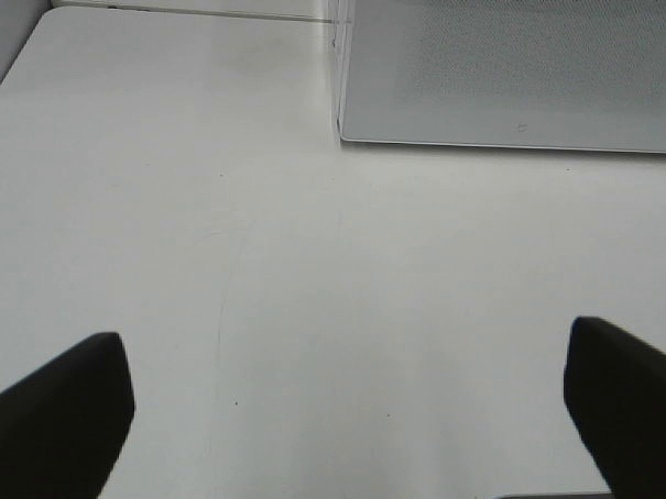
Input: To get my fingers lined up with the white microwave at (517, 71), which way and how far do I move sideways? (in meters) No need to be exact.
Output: Right by 0.16 meters.
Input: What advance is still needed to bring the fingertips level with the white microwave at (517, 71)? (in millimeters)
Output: Roughly 407 millimeters.
